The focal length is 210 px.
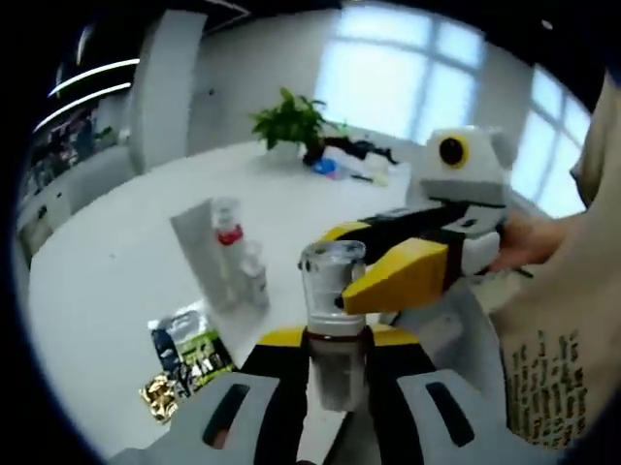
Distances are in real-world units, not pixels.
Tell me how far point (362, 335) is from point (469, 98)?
238.5cm

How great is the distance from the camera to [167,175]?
27.08 inches

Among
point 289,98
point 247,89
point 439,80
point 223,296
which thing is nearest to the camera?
point 223,296

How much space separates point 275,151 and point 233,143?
2.164 meters

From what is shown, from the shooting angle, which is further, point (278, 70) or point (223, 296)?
point (278, 70)

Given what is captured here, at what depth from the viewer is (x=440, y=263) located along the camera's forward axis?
0.077m

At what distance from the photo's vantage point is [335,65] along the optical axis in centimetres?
163.4

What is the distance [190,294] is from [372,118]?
85.95 inches

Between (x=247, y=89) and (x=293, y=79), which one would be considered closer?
(x=293, y=79)

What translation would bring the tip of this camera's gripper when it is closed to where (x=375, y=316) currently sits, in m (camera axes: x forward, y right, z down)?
(0.215, 0.081, 0.087)

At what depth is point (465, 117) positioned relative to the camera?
4.904 feet

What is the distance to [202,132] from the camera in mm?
2452

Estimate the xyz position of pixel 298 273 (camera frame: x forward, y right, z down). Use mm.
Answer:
(397, -62, 69)

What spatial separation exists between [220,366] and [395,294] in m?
0.272

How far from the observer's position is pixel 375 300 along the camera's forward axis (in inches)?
2.91

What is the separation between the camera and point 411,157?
194.2 centimetres

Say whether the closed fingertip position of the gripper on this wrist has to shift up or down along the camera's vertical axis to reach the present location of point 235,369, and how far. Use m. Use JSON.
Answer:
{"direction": "down", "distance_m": 0.128}

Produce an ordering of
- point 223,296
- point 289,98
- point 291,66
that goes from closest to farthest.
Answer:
point 223,296 < point 289,98 < point 291,66

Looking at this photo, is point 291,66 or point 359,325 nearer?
point 359,325

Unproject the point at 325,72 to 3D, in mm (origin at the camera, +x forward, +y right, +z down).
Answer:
(1704, -53, -1810)

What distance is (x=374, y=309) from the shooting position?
7.5 centimetres

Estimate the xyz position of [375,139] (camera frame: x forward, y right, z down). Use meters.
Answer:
(1.968, 0.482, -1.039)

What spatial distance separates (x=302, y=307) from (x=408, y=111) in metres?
2.136

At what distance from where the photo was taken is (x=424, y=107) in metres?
1.614

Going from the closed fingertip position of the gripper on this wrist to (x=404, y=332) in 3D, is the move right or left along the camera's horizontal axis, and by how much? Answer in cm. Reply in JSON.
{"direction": "right", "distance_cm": 3.9}

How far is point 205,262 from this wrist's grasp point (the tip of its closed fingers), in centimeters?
18.6

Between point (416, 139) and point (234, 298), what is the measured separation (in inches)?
85.47
